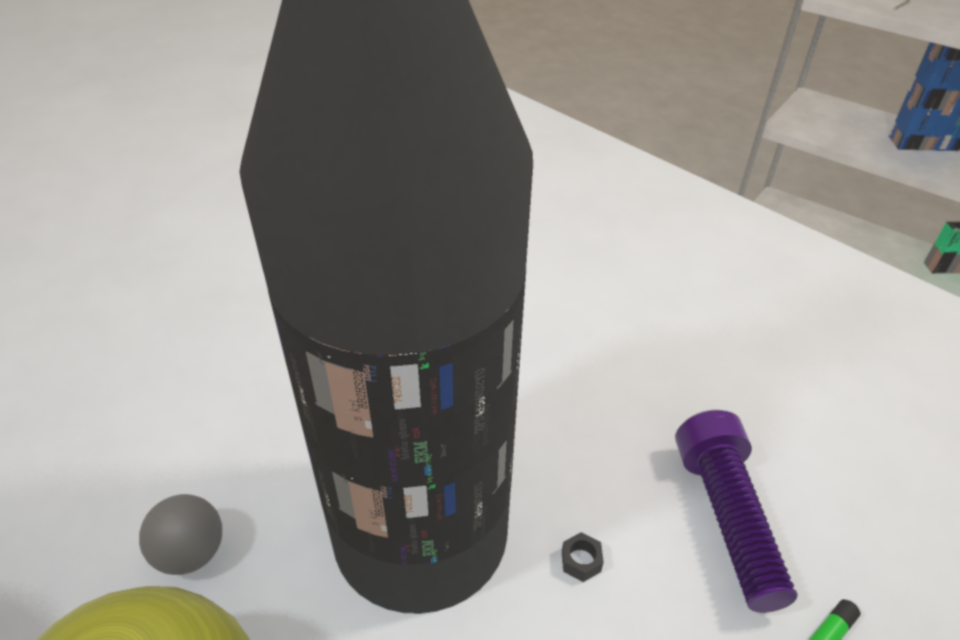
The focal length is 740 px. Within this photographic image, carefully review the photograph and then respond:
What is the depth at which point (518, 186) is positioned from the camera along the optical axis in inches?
7.16

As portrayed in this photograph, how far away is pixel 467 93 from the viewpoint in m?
0.165

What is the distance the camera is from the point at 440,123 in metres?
0.162

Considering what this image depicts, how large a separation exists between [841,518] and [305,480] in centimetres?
24.1

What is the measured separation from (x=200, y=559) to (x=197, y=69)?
48.0 centimetres

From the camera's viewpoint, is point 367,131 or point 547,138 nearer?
point 367,131

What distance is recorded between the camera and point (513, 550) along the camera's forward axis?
317 millimetres

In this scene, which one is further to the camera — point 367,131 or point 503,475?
point 503,475

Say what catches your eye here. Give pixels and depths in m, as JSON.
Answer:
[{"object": "bolt", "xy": [736, 506], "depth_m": 0.307}, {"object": "ball", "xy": [180, 534], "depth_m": 0.289}]

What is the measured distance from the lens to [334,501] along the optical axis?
25.7 centimetres

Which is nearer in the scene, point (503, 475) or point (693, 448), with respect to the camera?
point (503, 475)

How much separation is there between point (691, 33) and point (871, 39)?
573mm

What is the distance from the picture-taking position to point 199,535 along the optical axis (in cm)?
29.2

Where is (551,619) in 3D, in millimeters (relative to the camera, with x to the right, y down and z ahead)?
(28, 119, 296)

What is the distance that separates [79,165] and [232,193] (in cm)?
12.1

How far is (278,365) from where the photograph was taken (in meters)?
0.392

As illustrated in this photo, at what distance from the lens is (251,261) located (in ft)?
1.488

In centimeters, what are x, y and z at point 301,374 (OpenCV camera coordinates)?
(-5.1, 1.6, 21.4)
